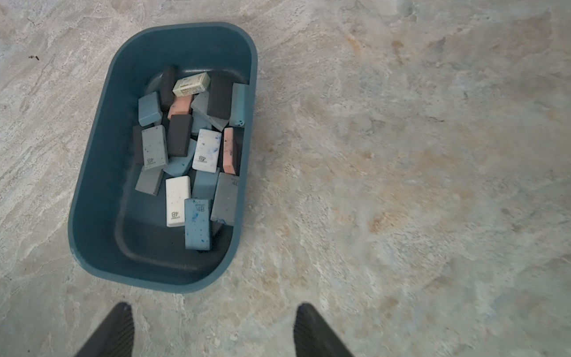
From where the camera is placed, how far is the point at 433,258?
11.59 inches

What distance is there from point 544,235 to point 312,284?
18.5cm

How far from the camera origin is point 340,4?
0.366m

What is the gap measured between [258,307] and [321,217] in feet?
0.320

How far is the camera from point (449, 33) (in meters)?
0.350

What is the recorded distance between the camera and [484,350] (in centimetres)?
27.8

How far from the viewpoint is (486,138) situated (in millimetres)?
319

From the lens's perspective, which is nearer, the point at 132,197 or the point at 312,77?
the point at 132,197

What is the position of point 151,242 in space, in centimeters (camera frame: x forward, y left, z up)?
(29.8, 14.2, -6.4)

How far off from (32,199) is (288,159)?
0.319 metres

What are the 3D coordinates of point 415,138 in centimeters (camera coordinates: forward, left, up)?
(32.1, -11.9, 3.8)

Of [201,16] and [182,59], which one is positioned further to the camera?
[201,16]

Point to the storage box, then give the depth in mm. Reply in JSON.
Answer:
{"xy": [94, 207], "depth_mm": 269}

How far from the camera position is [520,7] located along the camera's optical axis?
354 mm

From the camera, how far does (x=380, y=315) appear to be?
284 mm

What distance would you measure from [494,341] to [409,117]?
0.590 feet

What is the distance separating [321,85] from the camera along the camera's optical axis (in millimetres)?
340

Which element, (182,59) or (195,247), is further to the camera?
(182,59)
